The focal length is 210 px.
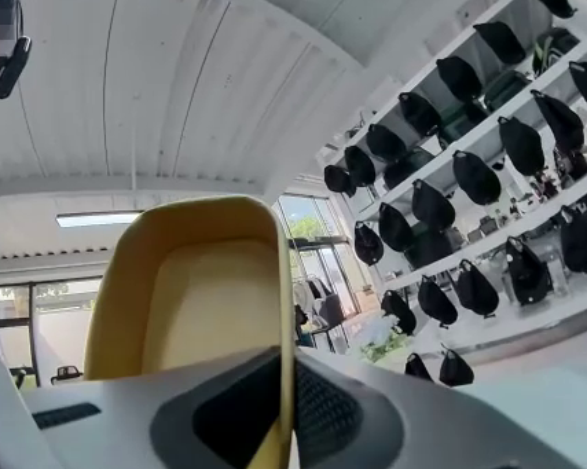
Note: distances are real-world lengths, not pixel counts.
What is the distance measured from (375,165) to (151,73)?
1.744 metres

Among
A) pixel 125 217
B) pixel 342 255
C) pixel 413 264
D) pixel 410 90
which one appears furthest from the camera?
pixel 342 255

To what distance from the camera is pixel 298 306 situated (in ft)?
14.401

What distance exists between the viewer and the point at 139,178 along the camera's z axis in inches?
74.90

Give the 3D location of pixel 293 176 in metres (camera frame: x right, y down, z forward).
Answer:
(0.003, -0.720, 2.544)

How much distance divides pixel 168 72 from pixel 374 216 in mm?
1803

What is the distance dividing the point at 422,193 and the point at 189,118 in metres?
1.931

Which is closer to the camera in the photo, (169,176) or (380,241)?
(380,241)

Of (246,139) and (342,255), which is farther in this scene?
(342,255)

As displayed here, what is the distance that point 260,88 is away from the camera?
5.468 ft

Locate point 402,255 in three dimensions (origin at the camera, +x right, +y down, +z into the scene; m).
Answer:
(0.670, 0.122, 1.201)

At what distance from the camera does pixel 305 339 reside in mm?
3743

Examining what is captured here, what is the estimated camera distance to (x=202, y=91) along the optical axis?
1.477 metres

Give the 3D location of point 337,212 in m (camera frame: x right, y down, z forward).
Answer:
(1.543, -0.775, 7.204)

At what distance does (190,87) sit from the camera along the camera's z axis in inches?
55.03

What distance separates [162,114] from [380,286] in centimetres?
213.2

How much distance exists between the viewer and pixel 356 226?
1.163 metres

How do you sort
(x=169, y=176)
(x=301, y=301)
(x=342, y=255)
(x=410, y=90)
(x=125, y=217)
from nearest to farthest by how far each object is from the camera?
(x=410, y=90), (x=125, y=217), (x=169, y=176), (x=301, y=301), (x=342, y=255)

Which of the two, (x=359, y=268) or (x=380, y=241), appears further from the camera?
(x=359, y=268)

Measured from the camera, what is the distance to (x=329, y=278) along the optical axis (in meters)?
5.766

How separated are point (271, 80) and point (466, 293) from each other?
6.770 ft

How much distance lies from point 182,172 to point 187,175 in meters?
0.087

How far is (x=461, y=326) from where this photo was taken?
0.800 meters
